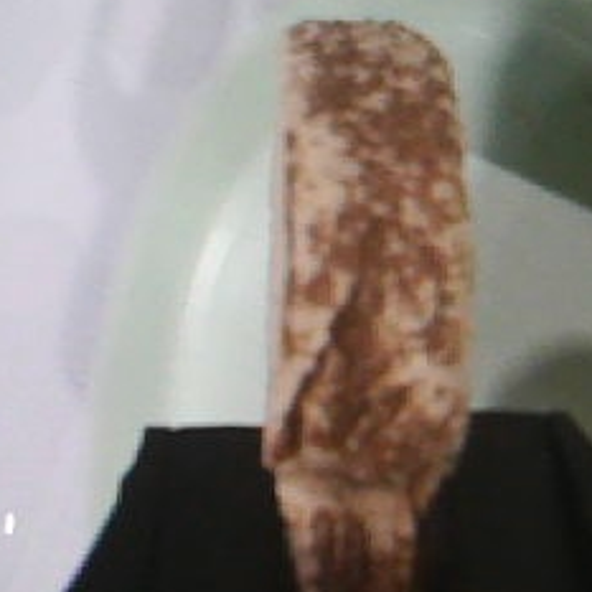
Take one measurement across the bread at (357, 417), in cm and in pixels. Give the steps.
True span ≈ 1.4 cm
Edges: (271, 414), (466, 422)
Apparent span = √((466 − 271)² + (422 − 414)²) = 195 px
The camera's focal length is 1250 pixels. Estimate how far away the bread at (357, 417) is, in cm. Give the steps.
Depth = focal length × true span / apparent span = 1250 × 1.4 / 195 = 9.0 cm
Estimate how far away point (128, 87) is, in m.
0.364
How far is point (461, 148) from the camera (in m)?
0.101
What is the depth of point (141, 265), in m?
0.296
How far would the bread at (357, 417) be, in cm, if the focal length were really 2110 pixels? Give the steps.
Depth = focal length × true span / apparent span = 2110 × 1.4 / 195 = 15.1 cm
